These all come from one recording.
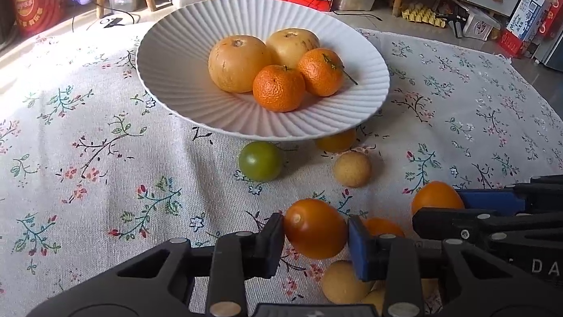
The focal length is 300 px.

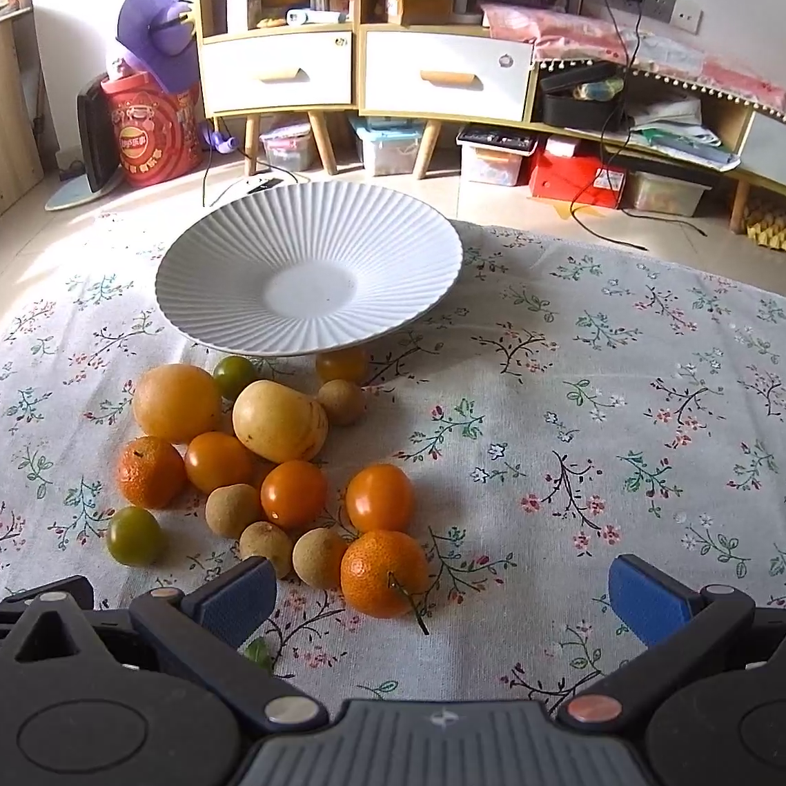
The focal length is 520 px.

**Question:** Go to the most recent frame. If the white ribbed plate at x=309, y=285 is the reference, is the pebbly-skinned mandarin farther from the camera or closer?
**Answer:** closer

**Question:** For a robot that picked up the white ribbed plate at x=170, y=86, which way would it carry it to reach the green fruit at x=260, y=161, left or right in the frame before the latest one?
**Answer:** right

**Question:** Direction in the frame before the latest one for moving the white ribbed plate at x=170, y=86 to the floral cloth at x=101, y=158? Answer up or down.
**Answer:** down

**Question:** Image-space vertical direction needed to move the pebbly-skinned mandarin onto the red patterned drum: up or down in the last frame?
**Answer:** up

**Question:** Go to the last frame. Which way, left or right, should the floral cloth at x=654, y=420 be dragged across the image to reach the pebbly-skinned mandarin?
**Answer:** left

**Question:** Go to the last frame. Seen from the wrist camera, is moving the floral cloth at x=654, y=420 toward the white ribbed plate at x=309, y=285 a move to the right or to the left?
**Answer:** left

